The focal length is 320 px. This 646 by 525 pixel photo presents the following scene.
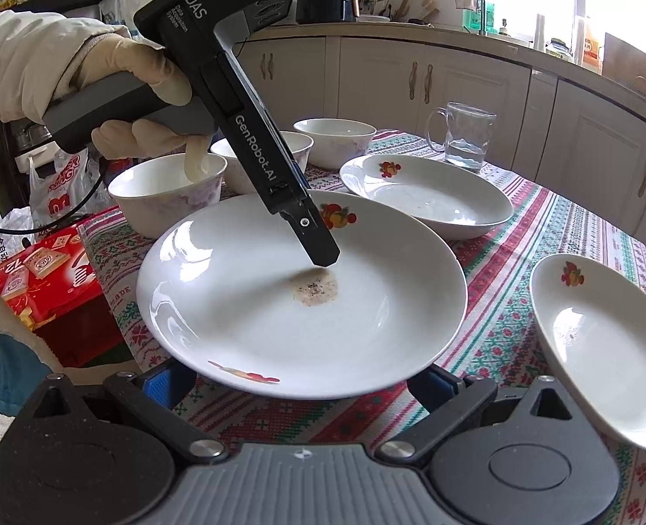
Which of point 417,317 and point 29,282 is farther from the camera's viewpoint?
point 29,282

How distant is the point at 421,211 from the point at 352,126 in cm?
19.3

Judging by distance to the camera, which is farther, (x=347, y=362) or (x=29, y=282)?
(x=29, y=282)

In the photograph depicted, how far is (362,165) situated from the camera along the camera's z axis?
0.364 meters

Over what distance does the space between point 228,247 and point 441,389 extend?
0.485ft

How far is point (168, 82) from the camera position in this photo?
0.470ft

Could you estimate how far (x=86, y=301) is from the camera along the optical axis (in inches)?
14.65

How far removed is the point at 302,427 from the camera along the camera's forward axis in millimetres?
140

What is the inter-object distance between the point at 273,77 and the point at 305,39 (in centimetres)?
30.6

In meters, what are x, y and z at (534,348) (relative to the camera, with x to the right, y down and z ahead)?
(0.145, 0.056, 0.183)

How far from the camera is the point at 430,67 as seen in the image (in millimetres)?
927

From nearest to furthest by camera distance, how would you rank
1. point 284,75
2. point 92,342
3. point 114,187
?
point 114,187
point 92,342
point 284,75

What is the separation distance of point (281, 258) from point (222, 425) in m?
0.107

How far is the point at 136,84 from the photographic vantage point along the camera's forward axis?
0.147m

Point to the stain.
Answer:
(316, 288)

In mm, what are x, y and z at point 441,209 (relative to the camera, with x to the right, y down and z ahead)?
(132, -60, 341)

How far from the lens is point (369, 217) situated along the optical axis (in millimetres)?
215

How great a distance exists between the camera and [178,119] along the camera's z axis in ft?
0.544
